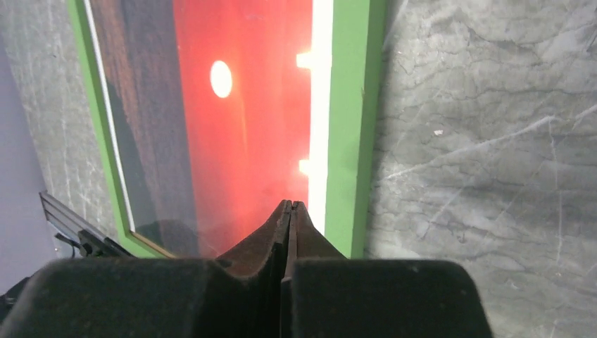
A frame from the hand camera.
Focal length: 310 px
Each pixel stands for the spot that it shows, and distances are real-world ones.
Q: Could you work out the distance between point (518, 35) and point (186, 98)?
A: Estimated: 23.0 cm.
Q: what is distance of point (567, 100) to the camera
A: Roughly 12.6 cm.
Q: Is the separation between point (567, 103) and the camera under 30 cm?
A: Yes.
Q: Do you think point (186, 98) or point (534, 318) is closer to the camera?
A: The nearer one is point (534, 318).
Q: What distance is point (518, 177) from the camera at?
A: Point (518, 177) sits about 14.3 cm away.
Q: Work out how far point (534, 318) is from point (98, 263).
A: My estimate is 19.9 cm.
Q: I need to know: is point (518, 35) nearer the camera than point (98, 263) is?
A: No.
